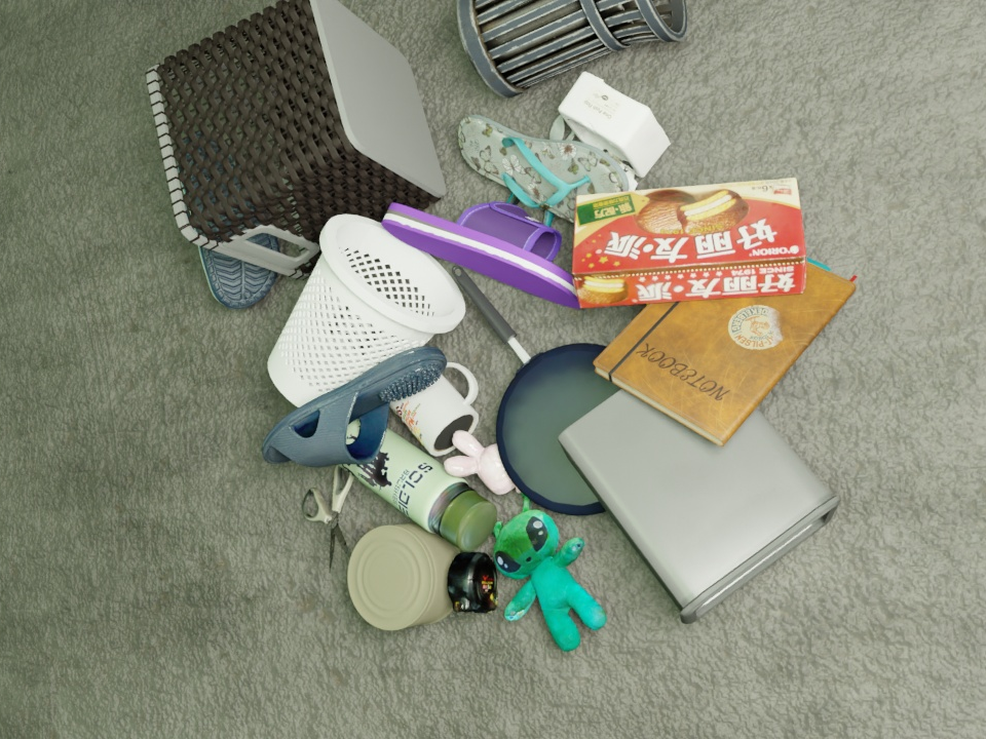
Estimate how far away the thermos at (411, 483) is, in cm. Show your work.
Edge pixels: (375, 456), (489, 537)
Physical size across the line of sight: about 17.1 cm
Apparent size = sqrt((489 - 375)^2 + (537 - 456)^2) = 140 px
Focal length: about 940 px
Distance = focal length * physical size / apparent size = 940 * 17.1 / 140 = 114.8 cm
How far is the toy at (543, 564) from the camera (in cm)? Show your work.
Edge pixels: (524, 497), (570, 651)
Physical size across the line of sight: about 18.4 cm
Apparent size = sqrt((570 - 524)^2 + (651 - 497)^2) = 161 px
Distance = focal length * physical size / apparent size = 940 * 18.4 / 161 = 107.4 cm
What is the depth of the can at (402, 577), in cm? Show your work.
Edge pixels: (351, 552), (458, 552)
Physical size across the line of sight: about 13.1 cm
Apparent size = 458 - 351 = 107 px
Distance = focal length * physical size / apparent size = 940 * 13.1 / 107 = 115.1 cm
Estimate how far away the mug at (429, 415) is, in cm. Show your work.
Edge pixels: (410, 432), (477, 383)
Physical size across the line of sight: about 10.2 cm
Apparent size = sqrt((477 - 410)^2 + (432 - 383)^2) = 83 px
Distance = focal length * physical size / apparent size = 940 * 10.2 / 83 = 115.5 cm
